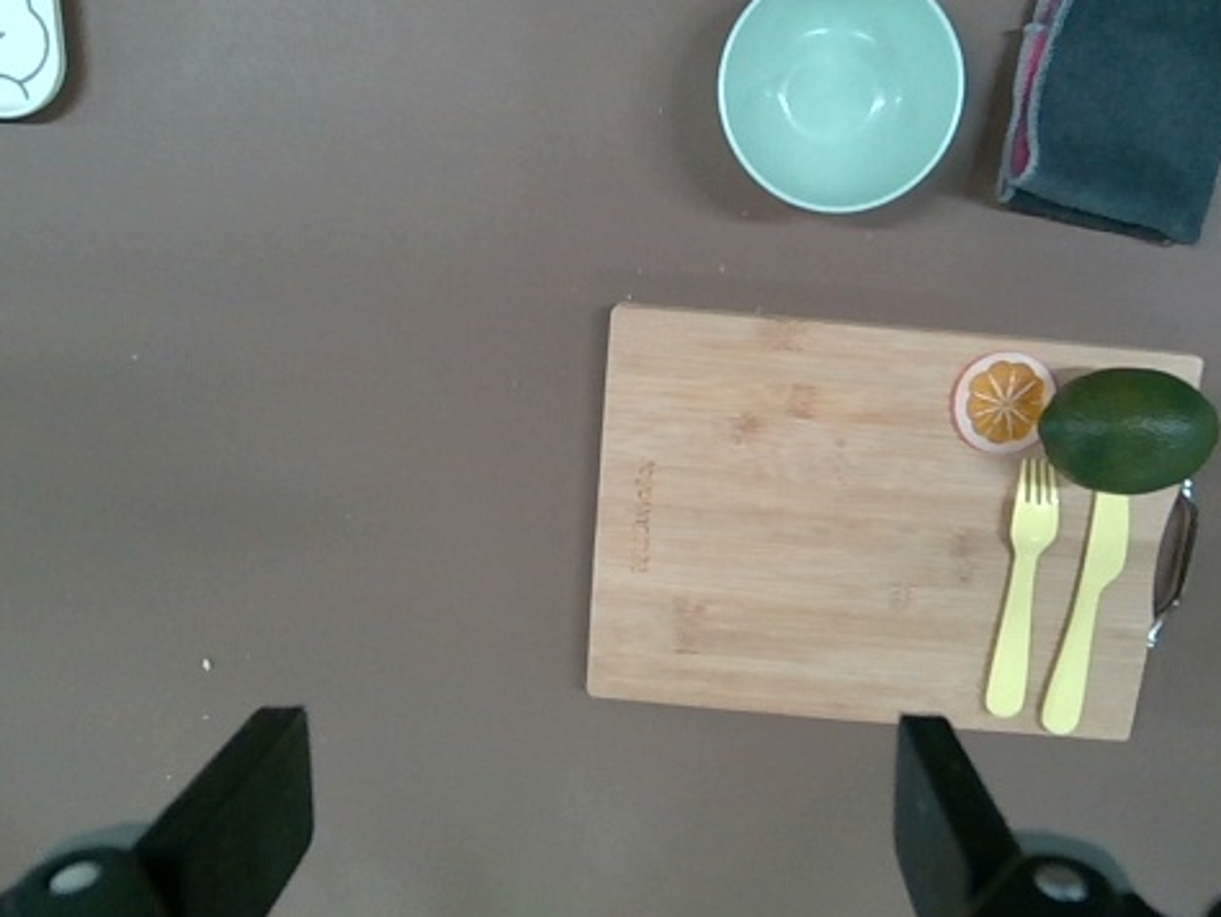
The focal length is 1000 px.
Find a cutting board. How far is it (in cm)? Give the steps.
Pixel: (802, 557)
Opposite edges: (873, 719), (907, 332)
Size in pixels = √((907 − 873)² + (719 − 332)²) = 388 px
Actual size ≈ 23.4 cm
Depth = focal length × actual size / size in pixels = 1000 × 23.4 / 388 = 60.3 cm
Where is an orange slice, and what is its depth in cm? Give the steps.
Pixel: (1000, 395)
Opposite edges: (982, 448), (1017, 354)
Size in pixels = √((1017 − 982)² + (448 − 354)²) = 100 px
Actual size ≈ 5.5 cm
Depth = focal length × actual size / size in pixels = 1000 × 5.5 / 100 = 55.0 cm
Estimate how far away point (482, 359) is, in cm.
57.2
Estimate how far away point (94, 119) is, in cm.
55.2
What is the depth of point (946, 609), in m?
0.578
